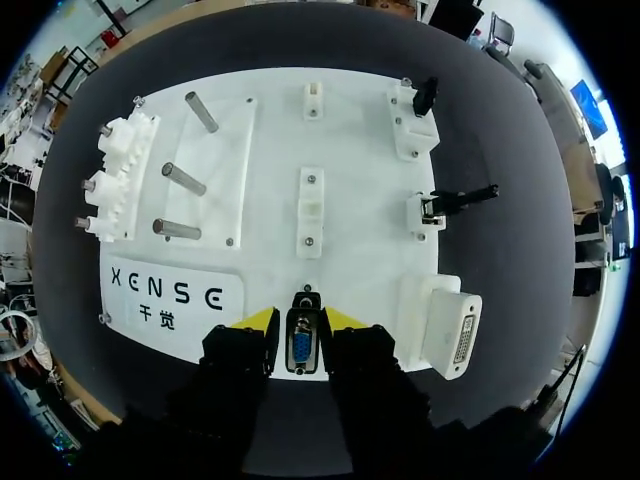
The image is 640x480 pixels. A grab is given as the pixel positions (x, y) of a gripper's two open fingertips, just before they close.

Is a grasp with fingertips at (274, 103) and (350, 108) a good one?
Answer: Yes

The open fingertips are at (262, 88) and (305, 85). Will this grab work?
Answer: No

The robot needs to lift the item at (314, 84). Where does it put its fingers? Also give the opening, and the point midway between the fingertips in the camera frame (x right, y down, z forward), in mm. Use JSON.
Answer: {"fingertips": [[289, 101], [335, 101]], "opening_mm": 35, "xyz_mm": [3, -103, 141]}

